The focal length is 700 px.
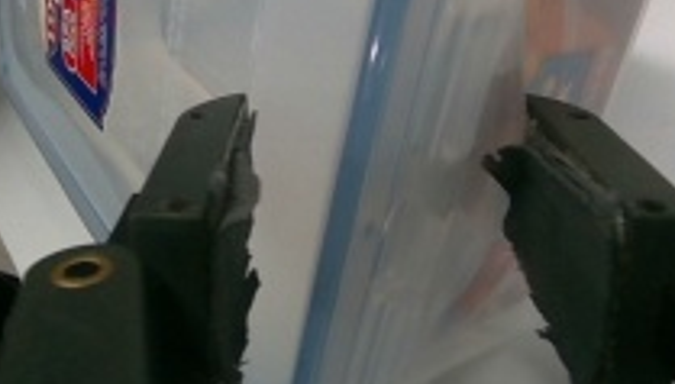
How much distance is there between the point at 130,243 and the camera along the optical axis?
0.072 meters

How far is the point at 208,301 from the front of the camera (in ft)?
0.240

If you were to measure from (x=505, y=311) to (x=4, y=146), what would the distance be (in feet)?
0.829

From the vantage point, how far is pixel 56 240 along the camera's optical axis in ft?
0.895

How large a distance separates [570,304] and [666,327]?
0.47 inches

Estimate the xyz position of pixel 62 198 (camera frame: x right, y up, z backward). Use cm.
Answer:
(-11.0, -0.2, -28.0)

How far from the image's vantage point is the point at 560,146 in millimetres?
91

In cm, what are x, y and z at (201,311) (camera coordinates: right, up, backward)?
(-1.4, -1.2, -7.3)

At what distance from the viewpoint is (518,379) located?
0.517ft

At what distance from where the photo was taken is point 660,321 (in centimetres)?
7.6

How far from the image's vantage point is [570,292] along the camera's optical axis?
0.085 meters

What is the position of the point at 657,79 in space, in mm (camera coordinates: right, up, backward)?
(73, 26, -161)

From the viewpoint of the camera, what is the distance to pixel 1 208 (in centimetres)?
30.3

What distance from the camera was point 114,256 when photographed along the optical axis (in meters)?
0.070
